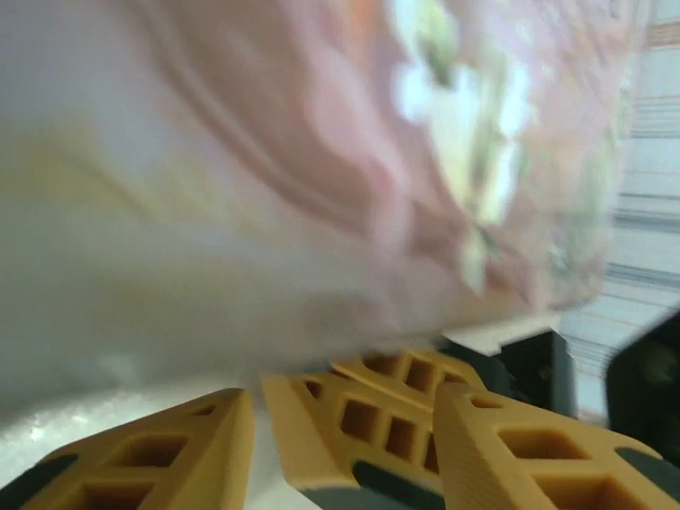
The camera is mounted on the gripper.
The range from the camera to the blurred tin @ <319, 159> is 15.4 centimetres.
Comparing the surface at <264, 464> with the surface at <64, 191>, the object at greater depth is the surface at <264, 464>.
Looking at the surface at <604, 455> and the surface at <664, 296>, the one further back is the surface at <664, 296>.
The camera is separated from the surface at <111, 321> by 10.5 centimetres.
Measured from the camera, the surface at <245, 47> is 12.1 centimetres away.
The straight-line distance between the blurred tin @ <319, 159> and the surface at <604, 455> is 12.2 centimetres.
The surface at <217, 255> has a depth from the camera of 12.5 centimetres.
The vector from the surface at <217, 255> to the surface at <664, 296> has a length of 61.5 centimetres.
